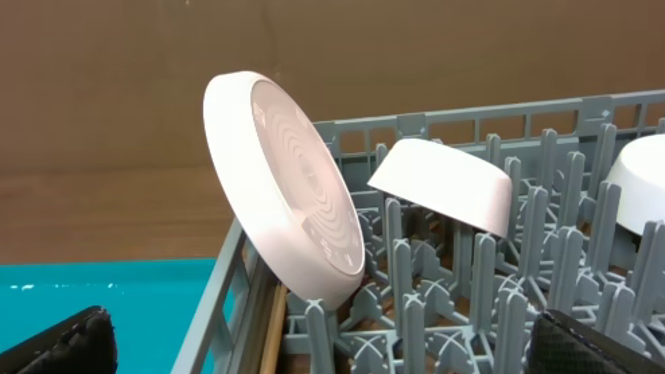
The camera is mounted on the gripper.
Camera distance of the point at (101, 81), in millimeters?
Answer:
~618 millimeters.
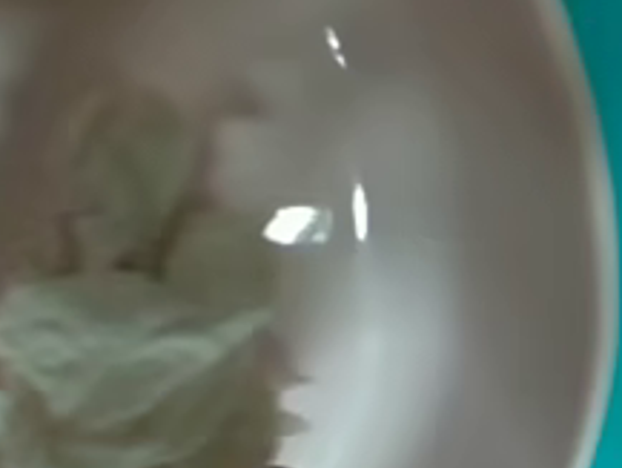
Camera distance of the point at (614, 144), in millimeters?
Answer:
~98 millimeters.
